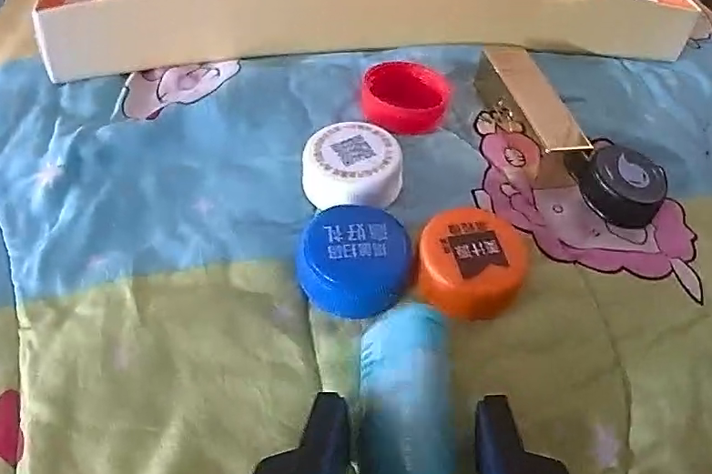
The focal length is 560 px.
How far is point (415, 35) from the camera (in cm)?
21.4
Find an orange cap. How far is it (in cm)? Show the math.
Location: (472, 263)
Opposite edges: (418, 238), (520, 289)
Size in the image = √((520 − 418)² + (289 − 238)²) = 114 px
Physical size ≈ 3.0 cm
Depth = focal length × physical size ÷ size in the image = 560 × 3.0 ÷ 114 = 14.7 cm
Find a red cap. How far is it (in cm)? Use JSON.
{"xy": [406, 95], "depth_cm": 19.6}
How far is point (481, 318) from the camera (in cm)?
14.7
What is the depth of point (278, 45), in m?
0.201
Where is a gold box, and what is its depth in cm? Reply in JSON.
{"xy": [529, 105], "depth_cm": 18.3}
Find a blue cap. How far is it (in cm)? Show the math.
Location: (351, 261)
Opposite edges: (295, 262), (412, 262)
Size in the image = 412 − 295 = 117 px
Physical size ≈ 3.0 cm
Depth = focal length × physical size ÷ size in the image = 560 × 3.0 ÷ 117 = 14.4 cm
